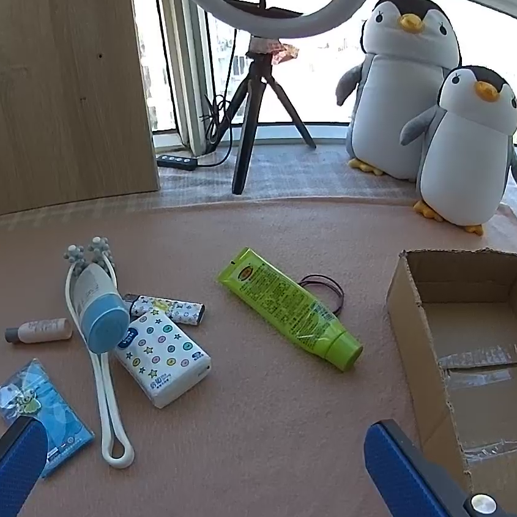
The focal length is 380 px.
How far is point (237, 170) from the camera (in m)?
0.482
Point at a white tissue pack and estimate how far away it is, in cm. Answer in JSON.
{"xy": [163, 361], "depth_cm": 29.3}
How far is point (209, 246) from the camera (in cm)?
42.1
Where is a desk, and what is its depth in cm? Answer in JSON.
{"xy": [264, 499], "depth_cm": 24.0}
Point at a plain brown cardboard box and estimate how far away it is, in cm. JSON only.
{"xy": [502, 377], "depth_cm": 26.3}
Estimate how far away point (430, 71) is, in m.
0.366
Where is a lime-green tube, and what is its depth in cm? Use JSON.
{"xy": [288, 309], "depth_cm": 32.9}
